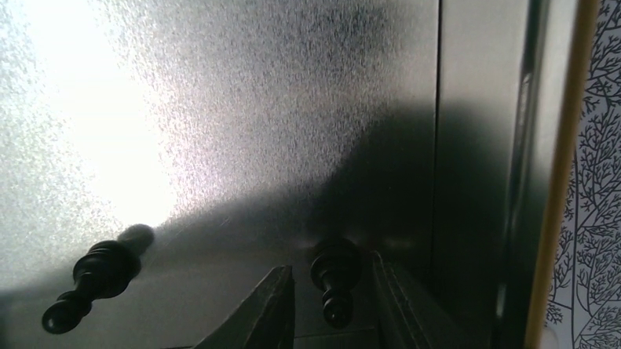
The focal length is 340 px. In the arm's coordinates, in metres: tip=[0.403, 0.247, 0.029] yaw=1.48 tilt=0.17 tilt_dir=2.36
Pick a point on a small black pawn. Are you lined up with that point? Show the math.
Small black pawn: pixel (107, 268)
Spot straight below the gripper: (339, 275)
Offset right in the image ≈ -0.069 m
Offset up in the image ≈ 0.002 m
Image right, in the arm's axes = (cos(yaw), sin(yaw)) = (cos(1.48), sin(1.48)) = (0.091, 0.996)
Image up, in the arm's axes = (-sin(yaw), cos(yaw)) = (-0.996, 0.091)
Move = offset right × image right + offset up × image up = -0.069 × (0.091, 0.996) + 0.002 × (-0.996, 0.091) = (-0.008, -0.069) m
New position = tip + move = (0.403, 0.247) + (-0.008, -0.069) = (0.395, 0.178) m
Length of the move = √((-0.008)² + (-0.069)²) = 0.069 m
Lined up (within 0.02 m)? 0.069 ≥ 0.02, so no
